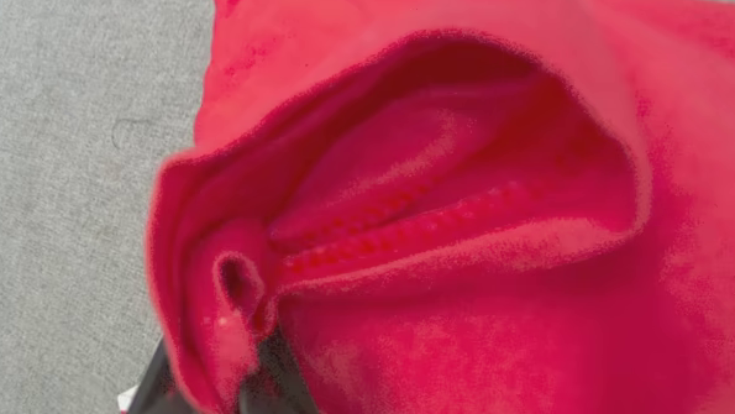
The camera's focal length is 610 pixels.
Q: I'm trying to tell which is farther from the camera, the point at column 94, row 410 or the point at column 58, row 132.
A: That's the point at column 58, row 132.
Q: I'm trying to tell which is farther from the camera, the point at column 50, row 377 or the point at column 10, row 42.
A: That's the point at column 10, row 42.
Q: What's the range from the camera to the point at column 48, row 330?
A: It's 20.5 centimetres away.
